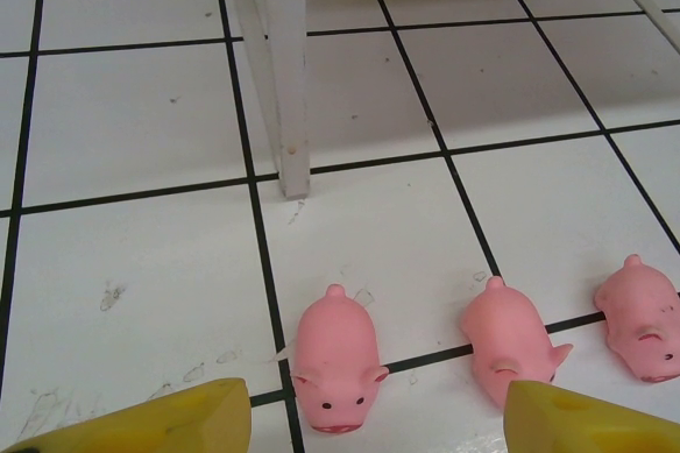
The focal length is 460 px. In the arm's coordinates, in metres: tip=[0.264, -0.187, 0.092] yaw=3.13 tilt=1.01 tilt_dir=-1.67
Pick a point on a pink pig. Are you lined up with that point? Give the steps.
Pink pig: pixel (338, 374)
Spot straight below the gripper: (341, 449)
Offset right in the image ≈ -0.004 m
Offset up in the image ≈ 0.020 m
Image right, in the arm's axes = (cos(yaw), sin(yaw)) = (cos(3.13), sin(3.13)) = (-1.000, 0.012)
Image up, in the arm's axes = (-sin(yaw), cos(yaw)) = (-0.012, -1.000)
Move = offset right * image right + offset up * image up = -0.004 * (-1.000, 0.012) + 0.020 * (-0.012, -1.000) = (0.004, -0.020) m
Goal = tip + move = (0.264, -0.187) + (0.004, -0.020) = (0.268, -0.207) m
Length of the move = sqrt(0.004^2 + (-0.020)^2) = 0.02040 m
Lined up (within 0.02 m)? 0.02040 >= 0.02, so no
